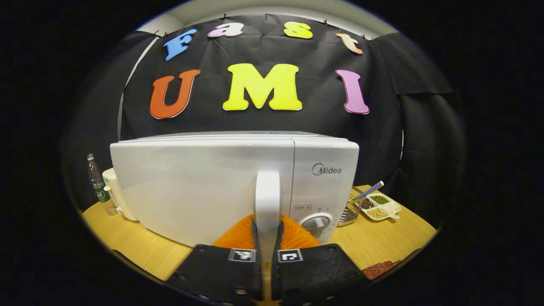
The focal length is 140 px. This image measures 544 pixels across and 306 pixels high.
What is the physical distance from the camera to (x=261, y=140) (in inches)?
4.64

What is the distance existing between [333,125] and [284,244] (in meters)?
0.601

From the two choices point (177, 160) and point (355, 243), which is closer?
point (177, 160)

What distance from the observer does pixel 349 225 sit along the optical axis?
265 millimetres

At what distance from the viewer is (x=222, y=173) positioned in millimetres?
120

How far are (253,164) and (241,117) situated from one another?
18.54 inches

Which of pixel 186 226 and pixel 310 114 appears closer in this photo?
pixel 186 226

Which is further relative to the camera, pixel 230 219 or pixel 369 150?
pixel 369 150

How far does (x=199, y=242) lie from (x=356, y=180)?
0.721 m

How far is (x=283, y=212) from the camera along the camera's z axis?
0.131 metres

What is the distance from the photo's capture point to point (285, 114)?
1.800 ft

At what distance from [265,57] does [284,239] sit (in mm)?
748

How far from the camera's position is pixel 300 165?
0.397 feet

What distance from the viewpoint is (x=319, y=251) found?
60 millimetres

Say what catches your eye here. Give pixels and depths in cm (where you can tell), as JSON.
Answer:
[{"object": "plastic bottle", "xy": [98, 184]}, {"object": "microwave", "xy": [204, 182], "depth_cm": 12.2}, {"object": "wooden table", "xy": [382, 242]}]

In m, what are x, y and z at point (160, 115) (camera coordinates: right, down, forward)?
(-0.549, -0.218, 0.479)

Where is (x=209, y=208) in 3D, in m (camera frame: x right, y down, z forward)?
(-0.067, 0.068, 0.128)

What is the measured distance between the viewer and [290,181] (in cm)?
12.4
